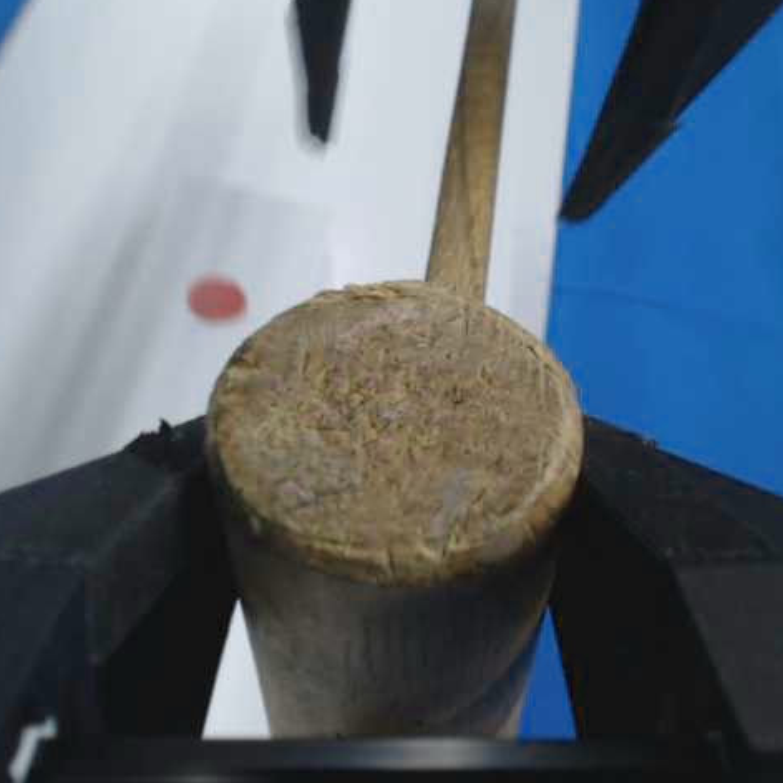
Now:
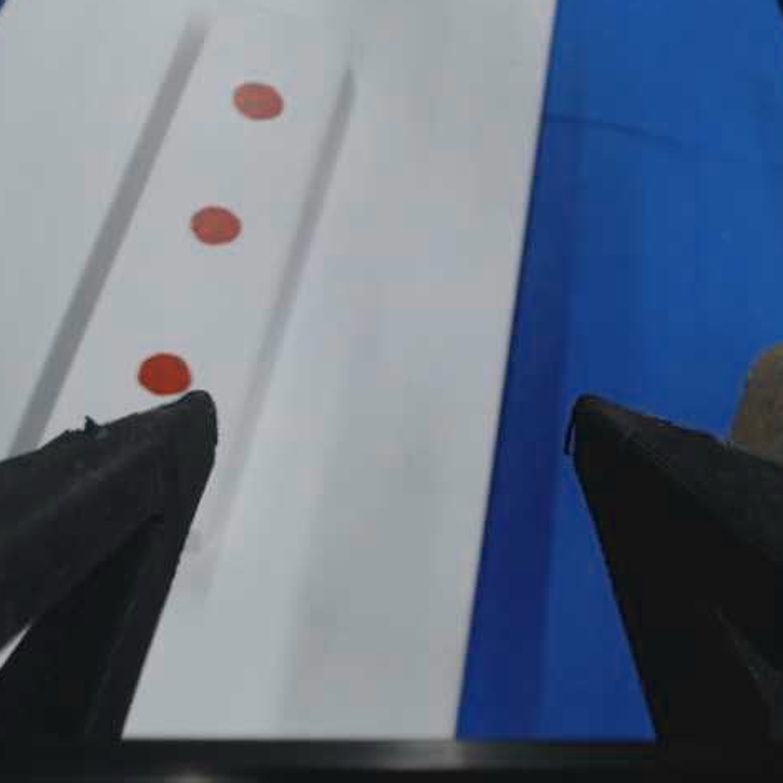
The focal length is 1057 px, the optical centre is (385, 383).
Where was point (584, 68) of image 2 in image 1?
[589, 245]
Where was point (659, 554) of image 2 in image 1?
on the gripper
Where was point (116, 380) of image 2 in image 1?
hidden
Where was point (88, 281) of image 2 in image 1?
hidden
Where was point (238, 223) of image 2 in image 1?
hidden
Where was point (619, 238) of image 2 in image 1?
hidden
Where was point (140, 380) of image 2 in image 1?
hidden
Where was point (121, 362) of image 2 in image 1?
hidden
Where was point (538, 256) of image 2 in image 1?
hidden
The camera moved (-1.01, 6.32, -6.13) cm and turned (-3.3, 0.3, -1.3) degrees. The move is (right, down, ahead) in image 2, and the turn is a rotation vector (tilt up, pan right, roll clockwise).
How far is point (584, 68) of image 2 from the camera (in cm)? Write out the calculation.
In image 1: (589, 245)
Lens distortion: small
Without the rotation = (589, 245) rotated by (3.3, -0.3, 1.3) degrees = (589, 187)
Shift in y = 187 - 68 = 119 px
Pixels from centre = 187 - 383 = -196 px
Depth = (focal length * move down - pixels from centre * move ahead) / shift = (1057 * 6.32 - (-196) * (-6.13)) / 119 = (6680.24 - 1201.48) / 119 = 5478.76 / 119 = 46.0 cm
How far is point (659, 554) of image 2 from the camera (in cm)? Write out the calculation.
In image 1: it moves with the camera, so can't triangulate
Estimated depth ≈ 13.4 cm
